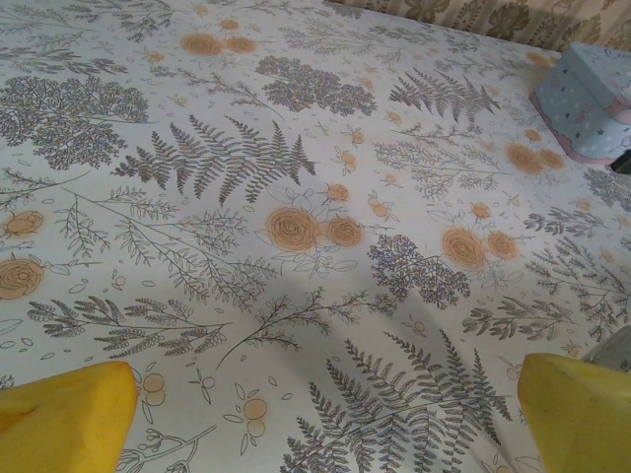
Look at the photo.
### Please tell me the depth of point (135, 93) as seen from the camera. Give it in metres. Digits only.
0.33

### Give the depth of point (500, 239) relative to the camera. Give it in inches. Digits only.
13

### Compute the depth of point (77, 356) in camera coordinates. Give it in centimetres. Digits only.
21

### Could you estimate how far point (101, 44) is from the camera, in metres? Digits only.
0.36

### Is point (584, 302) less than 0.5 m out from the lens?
Yes.

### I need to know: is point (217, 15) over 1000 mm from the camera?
No.

